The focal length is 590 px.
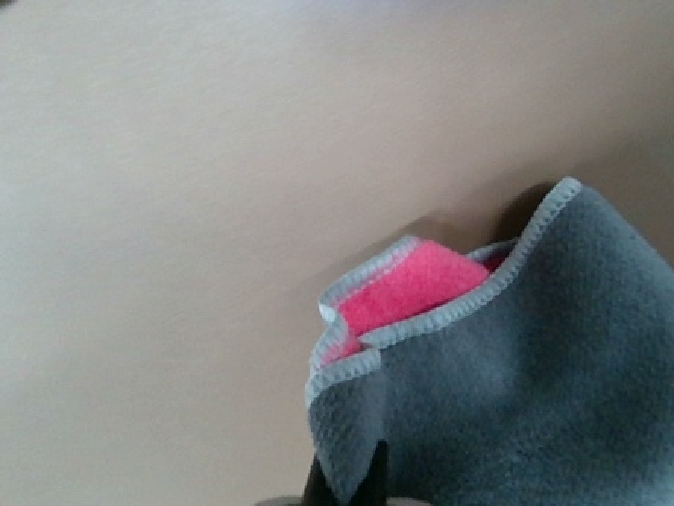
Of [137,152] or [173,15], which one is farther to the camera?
[137,152]

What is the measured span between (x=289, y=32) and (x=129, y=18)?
0.154 ft

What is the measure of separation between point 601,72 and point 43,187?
0.597ft

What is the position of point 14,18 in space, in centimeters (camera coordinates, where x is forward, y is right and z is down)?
(18.2, -9.4, -6.9)

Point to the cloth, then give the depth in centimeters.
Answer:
[559, 395], 16.0 centimeters

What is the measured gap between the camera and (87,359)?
24.6 centimetres

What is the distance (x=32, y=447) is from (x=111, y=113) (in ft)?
0.576

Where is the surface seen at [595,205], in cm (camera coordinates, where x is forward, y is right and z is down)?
(16.7, 7.6, -1.4)

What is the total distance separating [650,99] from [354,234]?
9.7 centimetres

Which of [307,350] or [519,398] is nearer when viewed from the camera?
[519,398]

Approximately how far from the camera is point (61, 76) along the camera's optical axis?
0.616ft

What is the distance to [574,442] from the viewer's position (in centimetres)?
15.4

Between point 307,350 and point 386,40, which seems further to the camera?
point 307,350

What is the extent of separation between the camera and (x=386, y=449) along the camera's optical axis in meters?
0.152

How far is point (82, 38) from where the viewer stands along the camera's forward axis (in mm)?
181

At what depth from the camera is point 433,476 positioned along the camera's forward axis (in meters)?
0.147

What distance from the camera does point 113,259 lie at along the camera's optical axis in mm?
219

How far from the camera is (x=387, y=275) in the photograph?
0.162 m
